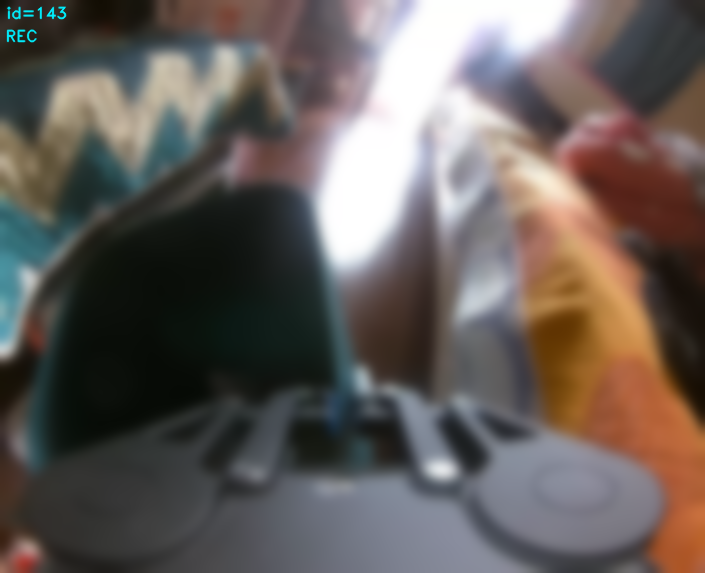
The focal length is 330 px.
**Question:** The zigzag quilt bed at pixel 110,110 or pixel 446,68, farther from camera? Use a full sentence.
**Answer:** Of the zigzag quilt bed at pixel 110,110 and pixel 446,68, the one with the larger depth is pixel 446,68.

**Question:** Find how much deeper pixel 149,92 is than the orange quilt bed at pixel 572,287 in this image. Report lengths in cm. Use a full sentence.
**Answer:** The depth gap between the orange quilt bed at pixel 572,287 and the farther pixel 149,92 is 7.4 cm.

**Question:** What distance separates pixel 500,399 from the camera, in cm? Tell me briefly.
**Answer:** The scene depth at pixel 500,399 is 21.7 cm.

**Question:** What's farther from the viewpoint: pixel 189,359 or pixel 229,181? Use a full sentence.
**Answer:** Of pixel 189,359 and pixel 229,181, the camera is farther from pixel 229,181.

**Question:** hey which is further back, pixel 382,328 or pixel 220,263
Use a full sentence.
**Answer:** In terms of distance to the camera, between pixel 382,328 and pixel 220,263 the larger belongs to pixel 382,328.

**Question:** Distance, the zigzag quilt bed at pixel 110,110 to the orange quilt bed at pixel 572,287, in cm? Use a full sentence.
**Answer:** The straight-line distance between the zigzag quilt bed at pixel 110,110 and the orange quilt bed at pixel 572,287 is 44.8 cm.

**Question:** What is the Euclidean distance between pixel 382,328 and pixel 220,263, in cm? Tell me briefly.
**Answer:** Pixel 382,328 and pixel 220,263 sit about 44.6 cm from each other.

